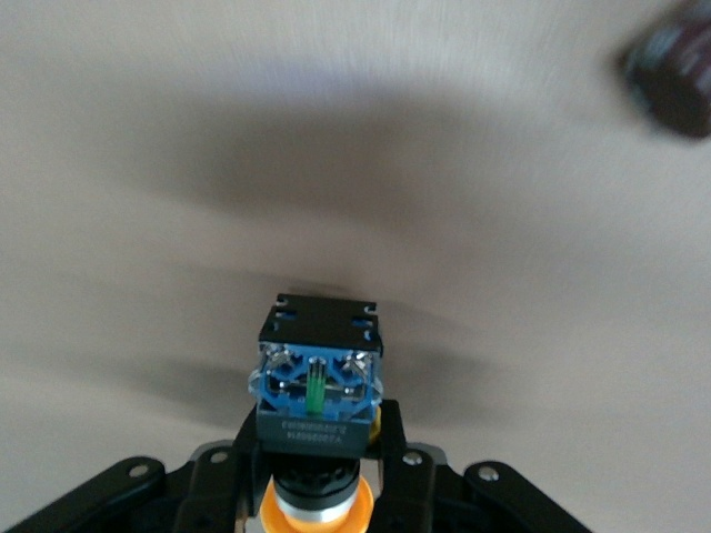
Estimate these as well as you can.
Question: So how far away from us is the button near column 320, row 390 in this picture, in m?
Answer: The camera is 0.118m from the button near column 320, row 390.

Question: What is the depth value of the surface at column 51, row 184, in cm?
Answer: I'd say 12.9cm.

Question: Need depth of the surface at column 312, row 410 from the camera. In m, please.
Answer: It's roughly 0.120m from the lens.

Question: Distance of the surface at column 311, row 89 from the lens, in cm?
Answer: The camera is 11.6cm from the surface at column 311, row 89.

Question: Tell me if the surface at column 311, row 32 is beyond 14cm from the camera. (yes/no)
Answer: No.

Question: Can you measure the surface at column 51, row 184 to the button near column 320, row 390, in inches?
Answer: Around 4.0in.

